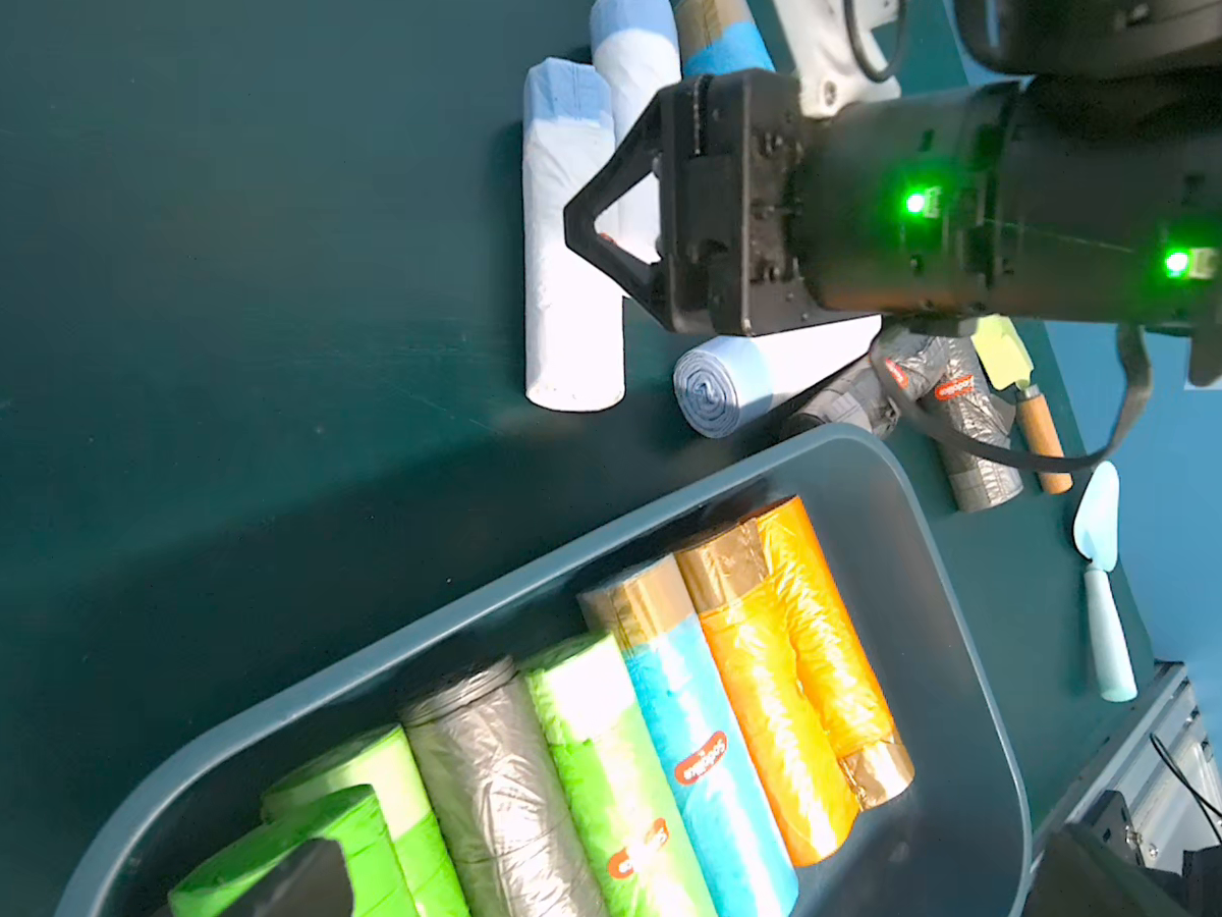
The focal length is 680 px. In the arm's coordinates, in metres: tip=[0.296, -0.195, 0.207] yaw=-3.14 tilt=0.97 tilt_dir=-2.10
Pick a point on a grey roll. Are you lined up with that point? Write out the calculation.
Grey roll: at (491, 780)
Where the gripper would land, going straight down: (391, 766)
Offset right in the picture ~ 0.029 m
Offset up in the picture ~ -0.004 m
Picture right, in the arm's axes = (cos(yaw), sin(yaw)) = (cos(-3.14), sin(-3.14)) = (-1.000, -0.002)
Picture up, in the arm's axes = (-sin(yaw), cos(yaw)) = (0.002, -1.000)
Move = offset right * picture right + offset up * picture up = 0.029 * (-1.000, -0.002) + (-0.004) * (0.002, -1.000) = (-0.029, 0.004) m
Target = tip + move = (0.296, -0.195) + (-0.029, 0.004) = (0.267, -0.191) m
Length of the move = sqrt((-0.029)**2 + 0.004**2) = 0.029 m
Lined up (within 0.02 m)? 0.029 >= 0.02, so no
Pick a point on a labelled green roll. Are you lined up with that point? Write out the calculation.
Labelled green roll: at (376, 759)
Where the gripper would land, going straight down: (391, 766)
Offset right in the picture ~ -0.005 m
Offset up in the picture ~ 0.002 m
Picture right, in the arm's axes = (cos(yaw), sin(yaw)) = (cos(-3.14), sin(-3.14)) = (-1.000, -0.002)
Picture up, in the arm's axes = (-sin(yaw), cos(yaw)) = (0.002, -1.000)
Move = offset right * picture right + offset up * picture up = -0.005 * (-1.000, -0.002) + 0.002 * (0.002, -1.000) = (0.005, -0.002) m
Target = tip + move = (0.296, -0.195) + (0.005, -0.002) = (0.301, -0.197) m
Length of the move = sqrt(0.005**2 + (-0.002)**2) = 0.005 m
Lined up (within 0.02 m)? 0.005 < 0.02, so yes
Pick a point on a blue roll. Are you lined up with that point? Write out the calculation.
Blue roll: at (641, 606)
Where the gripper would land, going straight down: (391, 766)
Offset right in the picture ~ 0.086 m
Offset up in the picture ~ 0.051 m
Picture right, in the arm's axes = (cos(yaw), sin(yaw)) = (cos(-3.14), sin(-3.14)) = (-1.000, -0.002)
Picture up, in the arm's axes = (-sin(yaw), cos(yaw)) = (0.002, -1.000)
Move = offset right * picture right + offset up * picture up = 0.086 * (-1.000, -0.002) + 0.051 * (0.002, -1.000) = (-0.086, -0.051) m
Target = tip + move = (0.296, -0.195) + (-0.086, -0.051) = (0.210, -0.246) m
Length of the move = sqrt((-0.086)**2 + (-0.051)**2) = 0.100 m
Lined up (within 0.02 m)? 0.100 >= 0.02, so no
